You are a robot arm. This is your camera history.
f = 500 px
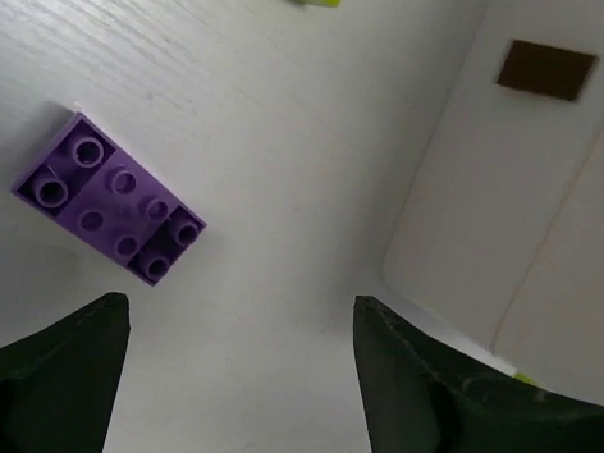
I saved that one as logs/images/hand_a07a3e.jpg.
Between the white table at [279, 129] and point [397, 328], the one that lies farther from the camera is the white table at [279, 129].
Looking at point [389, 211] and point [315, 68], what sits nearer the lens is point [315, 68].
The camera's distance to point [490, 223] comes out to 24 cm.
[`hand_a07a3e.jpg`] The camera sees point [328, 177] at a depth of 25 cm.
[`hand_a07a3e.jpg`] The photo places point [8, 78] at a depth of 15 cm.
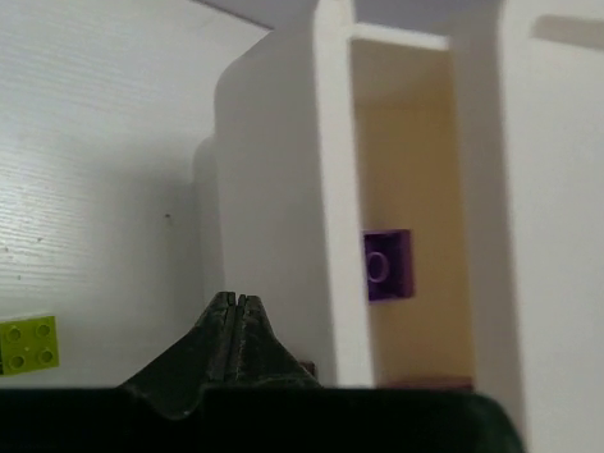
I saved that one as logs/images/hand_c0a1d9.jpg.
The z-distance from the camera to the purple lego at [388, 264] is 22 cm.
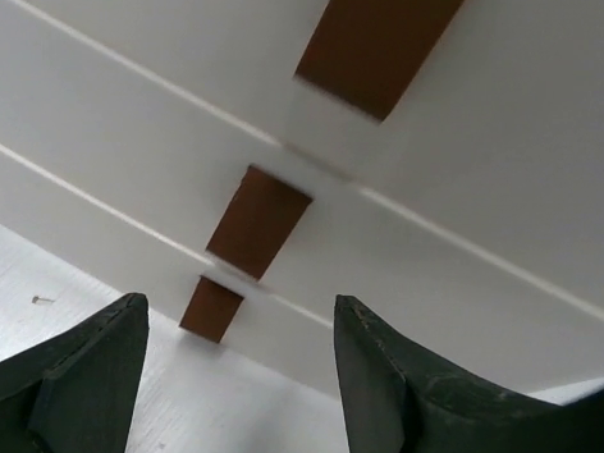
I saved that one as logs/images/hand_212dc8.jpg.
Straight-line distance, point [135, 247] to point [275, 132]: 10 cm.
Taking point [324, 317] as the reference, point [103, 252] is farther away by 3 cm.
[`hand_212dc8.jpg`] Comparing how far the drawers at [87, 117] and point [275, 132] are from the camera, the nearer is point [275, 132].
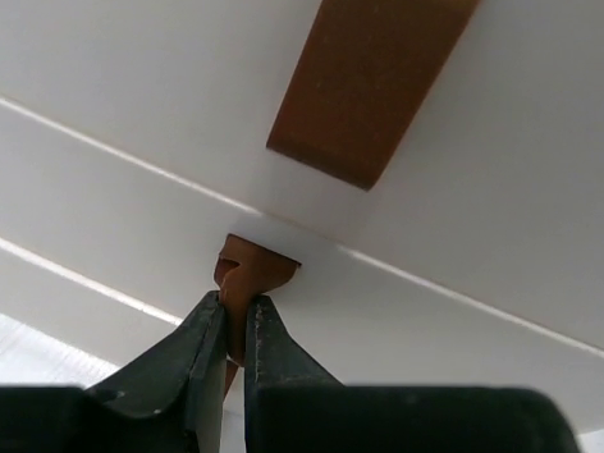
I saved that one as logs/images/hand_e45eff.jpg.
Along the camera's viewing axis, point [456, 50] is 9 cm out.
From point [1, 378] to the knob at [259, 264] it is 16 cm.
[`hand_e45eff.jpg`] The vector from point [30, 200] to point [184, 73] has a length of 8 cm.
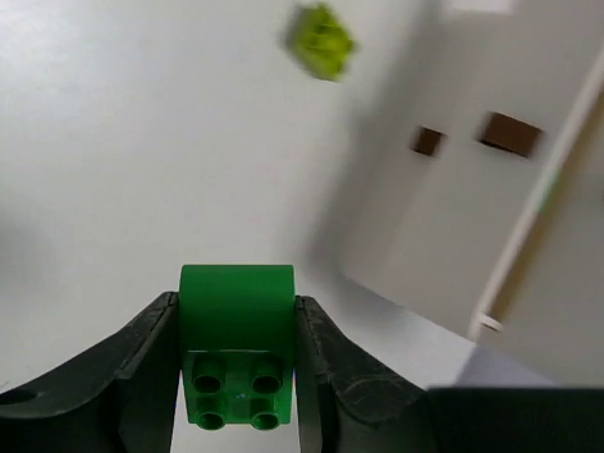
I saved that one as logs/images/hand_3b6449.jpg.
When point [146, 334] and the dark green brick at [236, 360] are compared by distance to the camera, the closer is point [146, 334].
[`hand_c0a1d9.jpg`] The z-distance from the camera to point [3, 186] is 30 cm.
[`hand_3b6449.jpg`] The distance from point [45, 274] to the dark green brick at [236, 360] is 18 cm.
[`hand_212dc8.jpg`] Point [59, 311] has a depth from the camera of 23 cm.
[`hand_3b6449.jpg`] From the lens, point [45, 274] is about 26 cm away.
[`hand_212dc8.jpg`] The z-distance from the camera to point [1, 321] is 22 cm.
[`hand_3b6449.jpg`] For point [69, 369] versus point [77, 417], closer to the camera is point [77, 417].
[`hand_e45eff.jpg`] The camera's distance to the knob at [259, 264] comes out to 13 cm.
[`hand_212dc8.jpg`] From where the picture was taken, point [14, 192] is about 21 cm away.
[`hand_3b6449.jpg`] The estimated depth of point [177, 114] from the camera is 29 cm.
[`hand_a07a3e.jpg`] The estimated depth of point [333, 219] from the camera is 26 cm.
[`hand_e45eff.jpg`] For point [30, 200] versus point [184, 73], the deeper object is point [30, 200].
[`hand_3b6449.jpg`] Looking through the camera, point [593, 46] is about 35 cm away.
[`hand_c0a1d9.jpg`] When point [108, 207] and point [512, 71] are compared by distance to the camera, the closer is point [512, 71].
